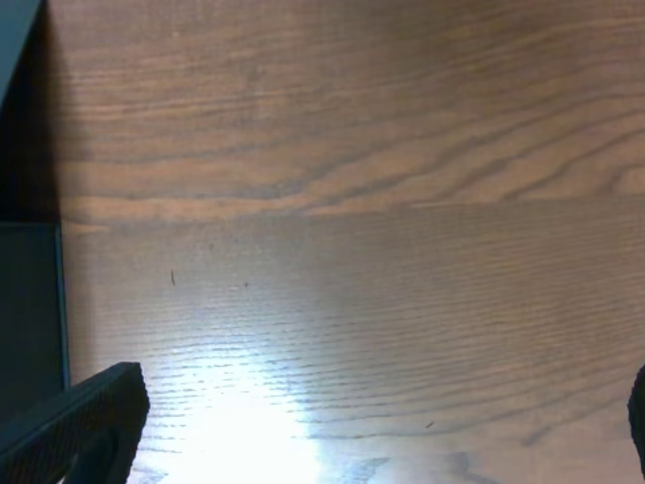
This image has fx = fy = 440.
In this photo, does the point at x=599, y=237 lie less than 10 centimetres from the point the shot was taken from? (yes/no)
no
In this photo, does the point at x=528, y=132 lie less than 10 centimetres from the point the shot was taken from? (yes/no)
no
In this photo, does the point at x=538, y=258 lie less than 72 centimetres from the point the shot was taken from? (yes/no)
yes
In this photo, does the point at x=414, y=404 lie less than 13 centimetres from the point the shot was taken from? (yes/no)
no
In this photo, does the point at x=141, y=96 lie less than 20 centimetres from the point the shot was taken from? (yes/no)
no
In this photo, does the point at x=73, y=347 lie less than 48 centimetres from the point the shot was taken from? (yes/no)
yes
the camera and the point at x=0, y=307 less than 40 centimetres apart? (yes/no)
yes
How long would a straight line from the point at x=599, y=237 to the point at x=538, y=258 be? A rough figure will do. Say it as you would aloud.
five centimetres
